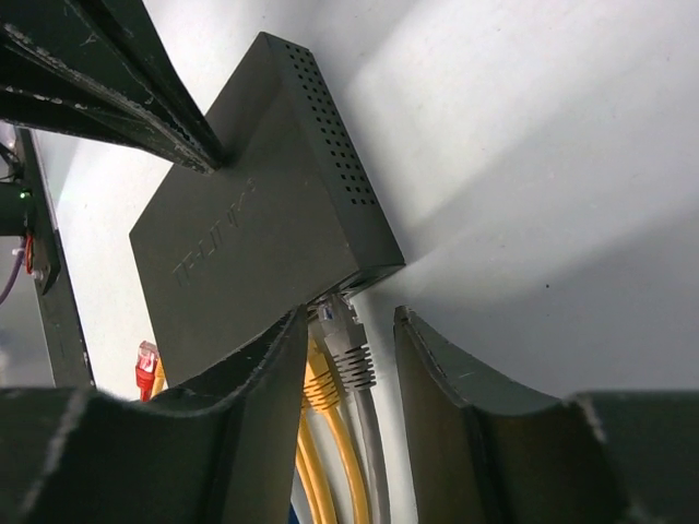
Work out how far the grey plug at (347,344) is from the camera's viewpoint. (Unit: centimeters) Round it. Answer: 15 centimeters.
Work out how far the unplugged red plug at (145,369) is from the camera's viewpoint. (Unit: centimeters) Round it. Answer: 29 centimeters.
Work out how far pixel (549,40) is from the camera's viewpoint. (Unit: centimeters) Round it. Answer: 11 centimeters.
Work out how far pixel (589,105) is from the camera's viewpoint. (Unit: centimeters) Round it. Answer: 11 centimeters.
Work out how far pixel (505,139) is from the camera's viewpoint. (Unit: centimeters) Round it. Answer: 12 centimeters.
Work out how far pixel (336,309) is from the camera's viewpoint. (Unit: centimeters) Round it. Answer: 15 centimeters.
